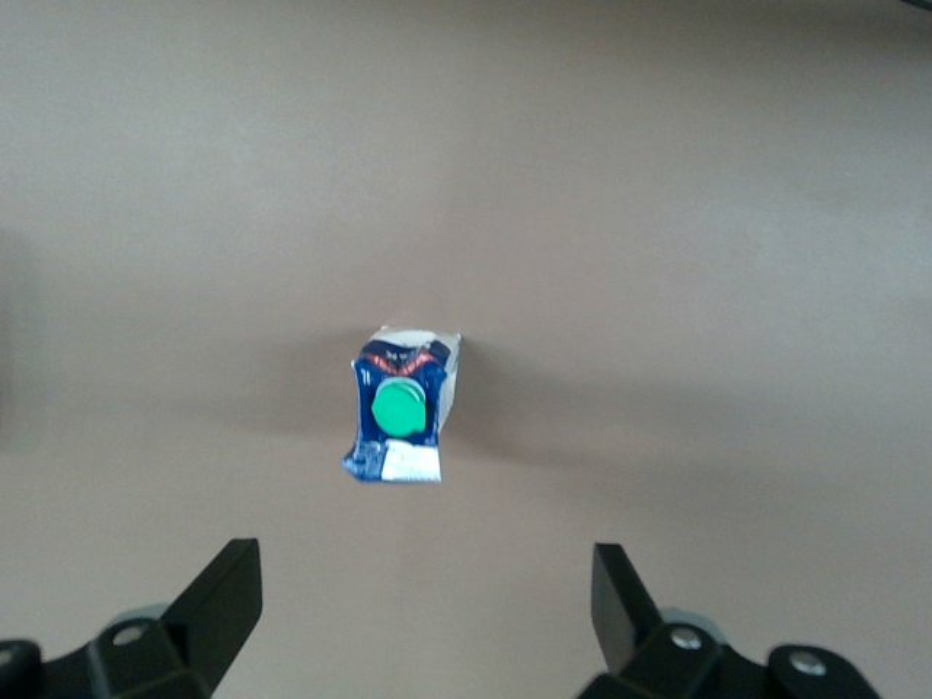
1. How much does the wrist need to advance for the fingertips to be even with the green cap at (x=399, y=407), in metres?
About 0.190 m, forward only.
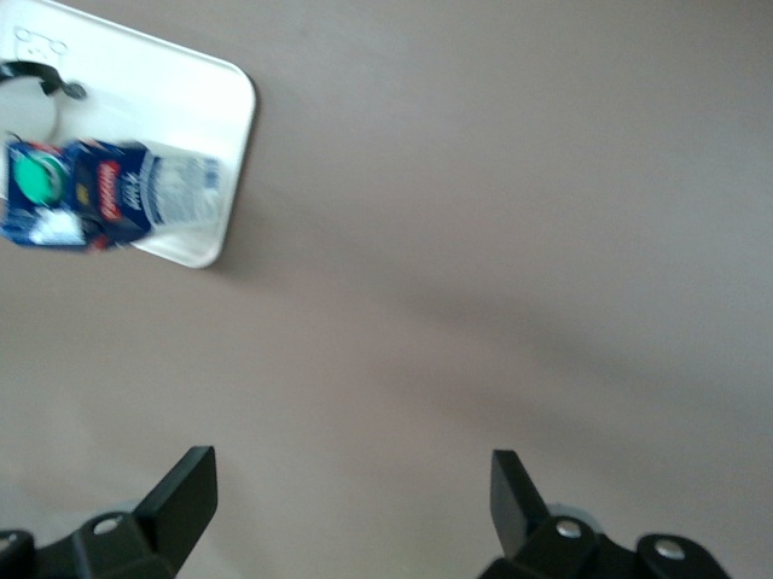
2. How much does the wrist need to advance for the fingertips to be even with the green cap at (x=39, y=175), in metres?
About 0.168 m, forward only.
